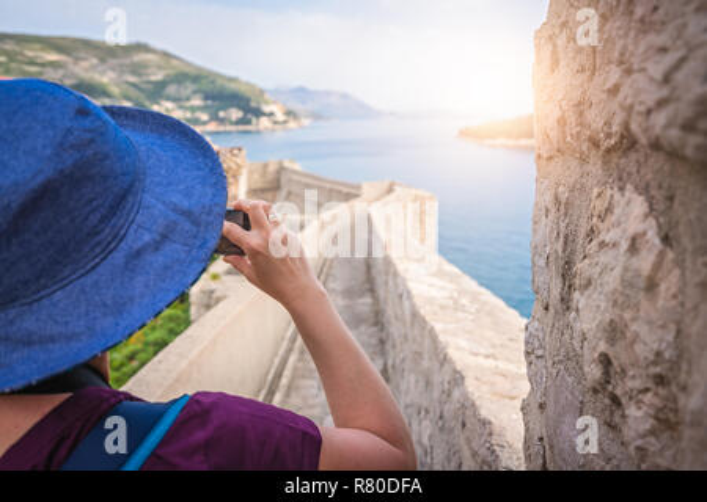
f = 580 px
From the viewpoint of this photo, the black camera is 688 millimetres away.
